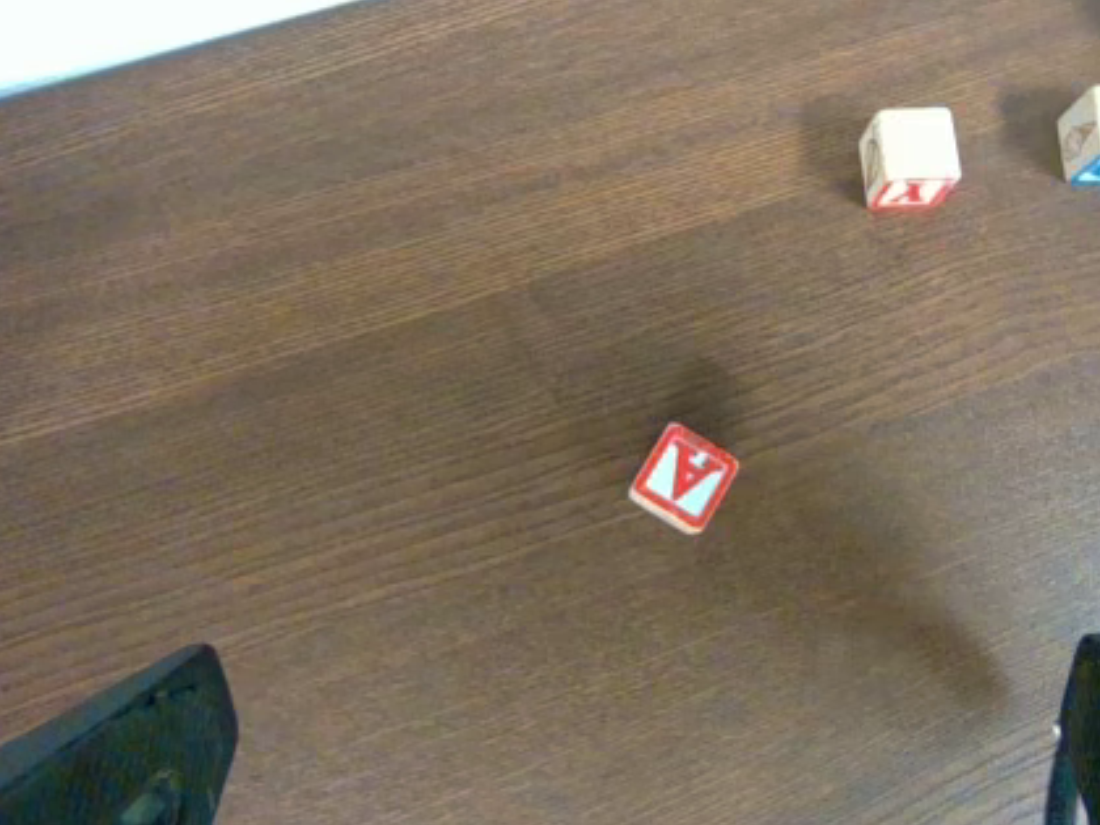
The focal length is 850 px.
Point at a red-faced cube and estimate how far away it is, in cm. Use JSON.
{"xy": [684, 480], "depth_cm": 30.9}
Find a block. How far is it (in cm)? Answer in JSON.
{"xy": [910, 158], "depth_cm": 34.3}
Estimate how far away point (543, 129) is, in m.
0.37
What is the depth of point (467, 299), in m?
0.35
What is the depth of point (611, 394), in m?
0.34
